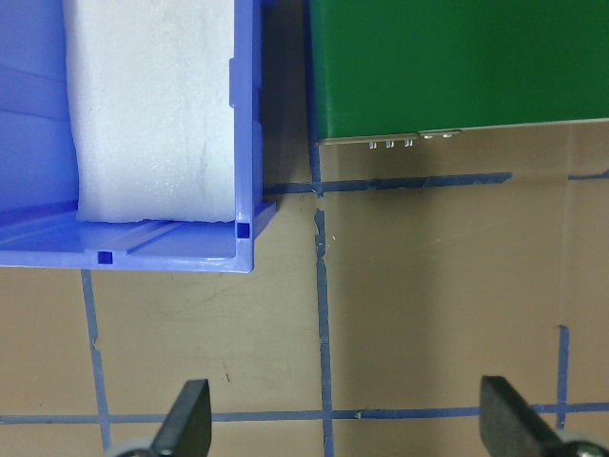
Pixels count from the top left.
range to the point at (x=12, y=404) = 0.479m.
larger camera distance the point at (x=589, y=146) or the point at (x=423, y=102) = The point at (x=589, y=146).
the point at (x=158, y=258) range from camera = 0.299m.
the point at (x=456, y=164) depth (from camera) = 0.419m.
